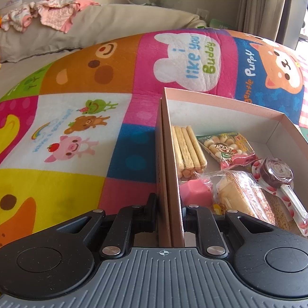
The image puts the spot at pixel (276, 158) at a depth of one hundred seventy-six millimetres.
The camera sees the cartoon play mat at (68, 118) at a depth of two hundred seventy-seven millimetres.
Out of the pink box at (224, 104) and the spot at pixel (223, 260), closest to the camera is the spot at pixel (223, 260).
Depth comparison of the spot at pixel (215, 27) and the spot at pixel (227, 144): the farther is the spot at pixel (215, 27).
Of the two, the spot at pixel (151, 148) and the spot at pixel (83, 81), the one nearest the camera is the spot at pixel (151, 148).
